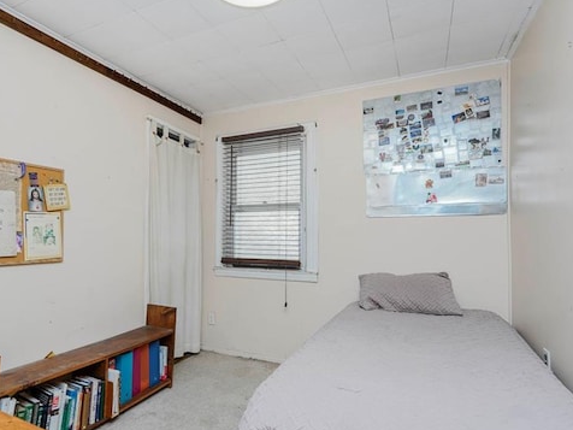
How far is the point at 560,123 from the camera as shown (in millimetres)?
1775

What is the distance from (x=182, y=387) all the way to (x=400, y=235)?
2050mm

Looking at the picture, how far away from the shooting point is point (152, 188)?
2.84 m

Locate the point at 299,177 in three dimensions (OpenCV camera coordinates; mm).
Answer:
(99, -331, 3234)

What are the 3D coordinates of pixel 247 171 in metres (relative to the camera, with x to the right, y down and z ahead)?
(-0.39, -0.41, 3.42)

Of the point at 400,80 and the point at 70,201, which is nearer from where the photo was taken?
the point at 70,201

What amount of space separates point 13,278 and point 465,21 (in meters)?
2.98

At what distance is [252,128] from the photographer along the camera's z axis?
11.3 feet

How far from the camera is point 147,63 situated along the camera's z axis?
8.36ft

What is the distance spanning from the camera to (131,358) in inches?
88.1

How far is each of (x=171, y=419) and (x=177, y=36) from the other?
2419 mm

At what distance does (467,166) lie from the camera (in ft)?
9.07

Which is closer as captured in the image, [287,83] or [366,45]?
[366,45]

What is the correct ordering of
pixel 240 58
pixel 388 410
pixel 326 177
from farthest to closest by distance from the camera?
pixel 326 177
pixel 240 58
pixel 388 410

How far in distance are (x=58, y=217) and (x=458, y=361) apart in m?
2.25

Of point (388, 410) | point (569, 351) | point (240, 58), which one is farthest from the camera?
point (240, 58)

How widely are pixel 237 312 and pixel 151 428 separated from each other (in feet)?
4.65

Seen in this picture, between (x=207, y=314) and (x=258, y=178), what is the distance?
1.43m

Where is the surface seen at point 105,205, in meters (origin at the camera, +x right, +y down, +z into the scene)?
(-1.30, -0.07, 2.41)

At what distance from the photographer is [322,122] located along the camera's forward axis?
10.5ft

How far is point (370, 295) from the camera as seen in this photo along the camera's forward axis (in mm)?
2592

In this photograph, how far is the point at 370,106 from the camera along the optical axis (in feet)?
9.99

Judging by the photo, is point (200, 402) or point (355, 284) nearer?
point (200, 402)
